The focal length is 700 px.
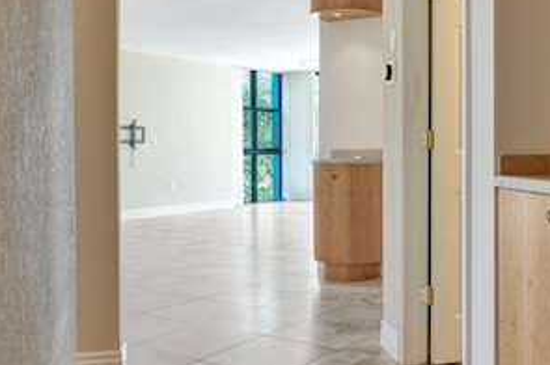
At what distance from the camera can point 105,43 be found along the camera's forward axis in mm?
3107

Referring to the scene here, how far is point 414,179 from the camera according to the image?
125 inches

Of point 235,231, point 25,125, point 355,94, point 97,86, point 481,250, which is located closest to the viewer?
point 25,125

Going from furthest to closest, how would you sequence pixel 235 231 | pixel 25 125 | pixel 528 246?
pixel 235 231 → pixel 528 246 → pixel 25 125

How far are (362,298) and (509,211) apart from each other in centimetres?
277

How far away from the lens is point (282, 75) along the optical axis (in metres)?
13.1

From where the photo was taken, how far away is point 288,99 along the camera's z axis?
1300cm

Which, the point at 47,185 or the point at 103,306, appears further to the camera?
the point at 103,306

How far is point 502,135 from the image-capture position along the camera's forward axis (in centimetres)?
215

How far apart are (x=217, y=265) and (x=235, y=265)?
16 cm

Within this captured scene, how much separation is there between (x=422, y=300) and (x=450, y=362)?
32 cm

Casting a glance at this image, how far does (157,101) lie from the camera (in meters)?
10.4

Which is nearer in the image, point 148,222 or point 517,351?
point 517,351

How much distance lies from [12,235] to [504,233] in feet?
4.56

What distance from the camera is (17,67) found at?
155 cm

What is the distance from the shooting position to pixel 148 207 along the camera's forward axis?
10.5 meters

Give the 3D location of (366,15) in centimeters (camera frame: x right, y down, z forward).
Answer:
(74, -135, 559)

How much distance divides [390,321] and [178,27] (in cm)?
525

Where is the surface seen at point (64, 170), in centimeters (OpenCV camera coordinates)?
(-57, -4, 207)

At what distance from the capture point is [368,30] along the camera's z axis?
595cm

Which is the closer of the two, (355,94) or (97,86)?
(97,86)

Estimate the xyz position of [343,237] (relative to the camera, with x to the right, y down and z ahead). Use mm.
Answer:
(526, 410, 5305)

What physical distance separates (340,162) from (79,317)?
256 cm
